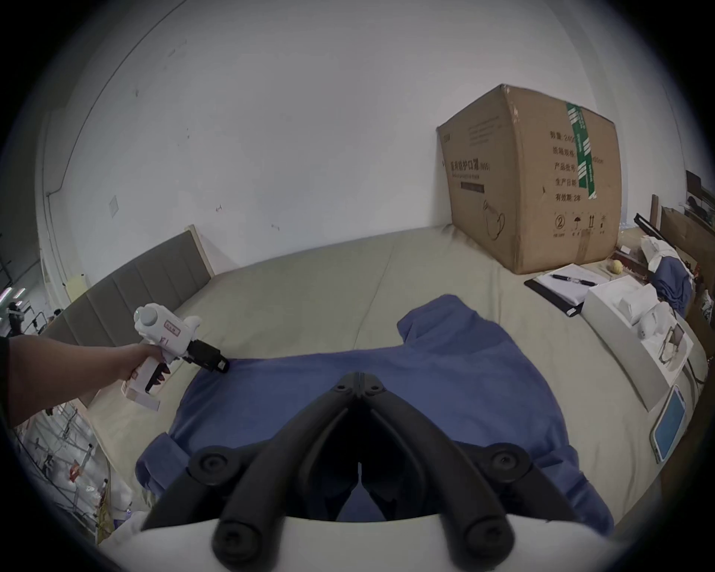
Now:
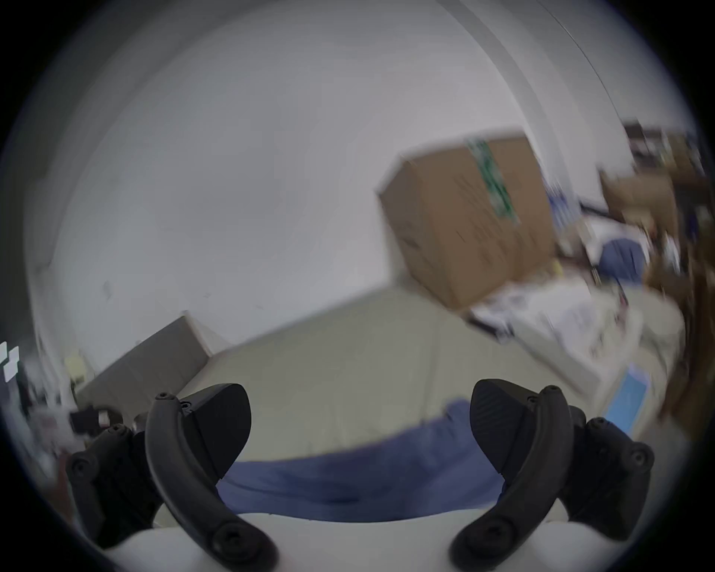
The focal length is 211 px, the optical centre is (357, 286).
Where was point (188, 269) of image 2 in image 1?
[203, 178]
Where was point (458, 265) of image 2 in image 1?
[535, 222]
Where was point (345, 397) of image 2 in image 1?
[374, 350]
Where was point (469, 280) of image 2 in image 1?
[540, 244]
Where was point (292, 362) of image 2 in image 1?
[305, 294]
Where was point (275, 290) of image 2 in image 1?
[298, 211]
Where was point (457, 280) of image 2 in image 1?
[529, 239]
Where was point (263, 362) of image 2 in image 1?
[270, 288]
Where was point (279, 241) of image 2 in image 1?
[314, 157]
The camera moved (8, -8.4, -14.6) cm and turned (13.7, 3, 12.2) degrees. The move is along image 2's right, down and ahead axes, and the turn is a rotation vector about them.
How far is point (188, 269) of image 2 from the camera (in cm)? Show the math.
Same point in image 1: (203, 178)
Lens distortion: too large to triangulate
Depth by eye ≈ 114.8 cm
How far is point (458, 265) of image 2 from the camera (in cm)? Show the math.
Same point in image 1: (535, 222)
Lens distortion: too large to triangulate
Depth by eye ≈ 59.6 cm
